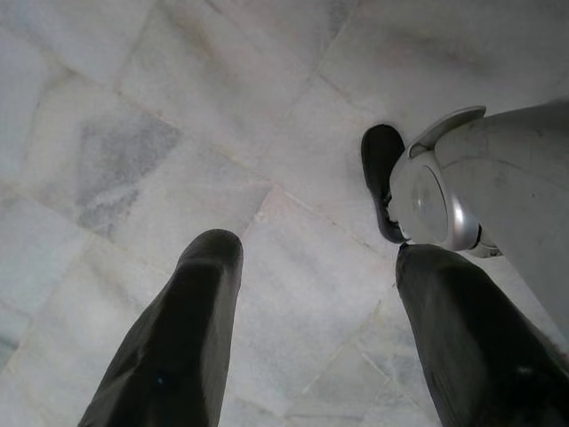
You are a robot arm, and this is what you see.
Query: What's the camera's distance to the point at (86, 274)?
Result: Around 68.2 cm
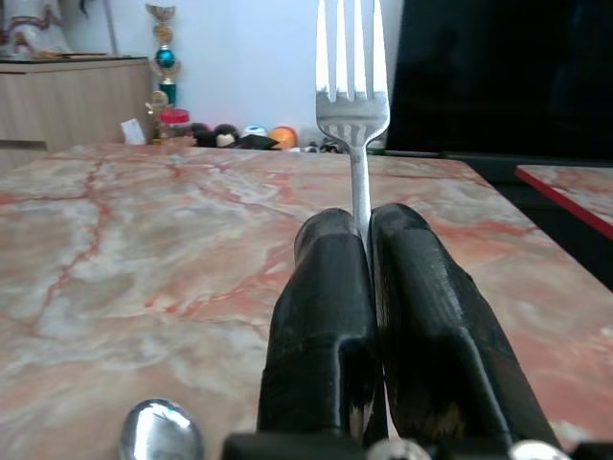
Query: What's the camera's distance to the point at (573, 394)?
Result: Around 26.8 cm
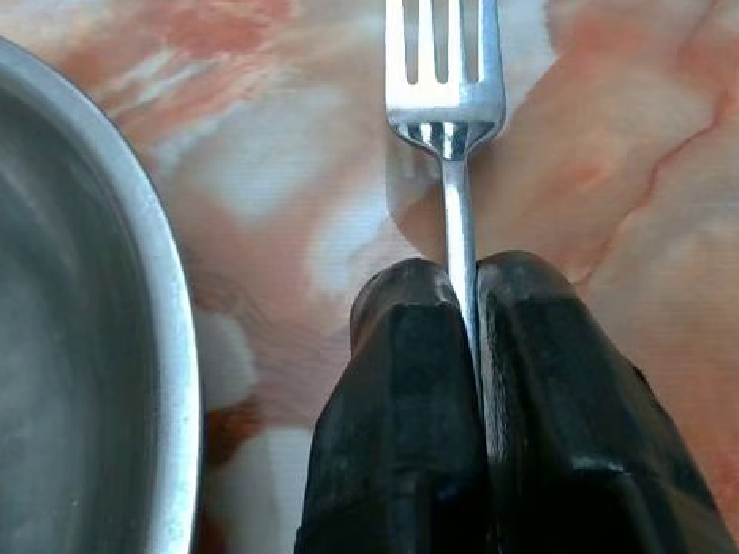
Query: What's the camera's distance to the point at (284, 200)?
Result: Around 12.8 cm
